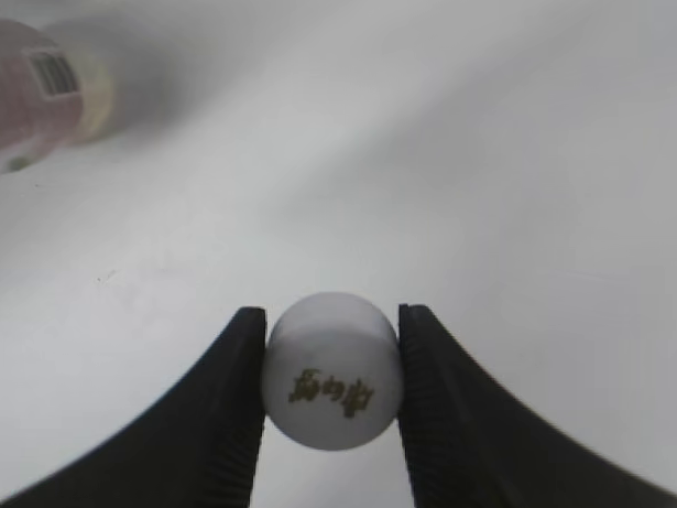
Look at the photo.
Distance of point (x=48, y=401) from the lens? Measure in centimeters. 30.1
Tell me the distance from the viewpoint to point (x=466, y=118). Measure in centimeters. 29.5
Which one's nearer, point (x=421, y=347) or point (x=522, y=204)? point (x=421, y=347)
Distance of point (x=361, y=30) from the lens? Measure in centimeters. 28.6
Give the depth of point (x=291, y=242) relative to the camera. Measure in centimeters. 29.7
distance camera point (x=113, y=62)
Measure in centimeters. 28.0
